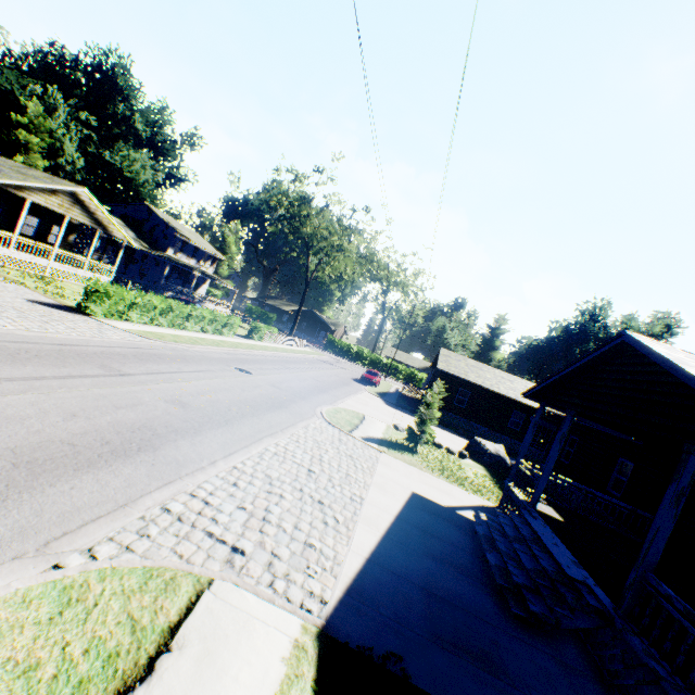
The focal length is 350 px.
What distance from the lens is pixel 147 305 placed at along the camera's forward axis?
2069 cm

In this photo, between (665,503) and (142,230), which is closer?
(665,503)

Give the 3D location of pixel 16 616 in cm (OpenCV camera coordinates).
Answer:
(-334, 272, 351)

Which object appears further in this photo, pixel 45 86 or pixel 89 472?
pixel 45 86

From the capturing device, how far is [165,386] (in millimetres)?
12156

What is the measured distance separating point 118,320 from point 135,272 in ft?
83.7

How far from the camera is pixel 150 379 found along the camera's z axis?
12188mm

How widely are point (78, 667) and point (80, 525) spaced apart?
2188 mm

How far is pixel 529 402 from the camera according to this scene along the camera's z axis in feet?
98.9

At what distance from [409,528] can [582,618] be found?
375cm

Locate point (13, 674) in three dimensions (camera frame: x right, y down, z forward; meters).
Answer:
(-2.95, 2.89, 3.07)

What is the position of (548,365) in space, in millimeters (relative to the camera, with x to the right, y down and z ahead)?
(43694, 3887, 75375)

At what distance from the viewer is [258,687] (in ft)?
12.3

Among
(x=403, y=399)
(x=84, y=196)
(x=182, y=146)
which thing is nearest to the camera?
(x=84, y=196)

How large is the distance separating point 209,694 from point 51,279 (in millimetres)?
29248

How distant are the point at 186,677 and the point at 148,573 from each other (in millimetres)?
1441

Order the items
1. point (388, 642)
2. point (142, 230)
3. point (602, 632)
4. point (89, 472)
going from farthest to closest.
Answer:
point (142, 230) > point (602, 632) > point (89, 472) > point (388, 642)

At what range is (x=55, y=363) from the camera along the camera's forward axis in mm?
10305

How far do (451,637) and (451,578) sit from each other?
1.81 m

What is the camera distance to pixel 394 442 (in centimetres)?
1706

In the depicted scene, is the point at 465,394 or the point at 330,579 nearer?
the point at 330,579

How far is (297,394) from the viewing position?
752 inches

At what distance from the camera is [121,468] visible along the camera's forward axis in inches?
261
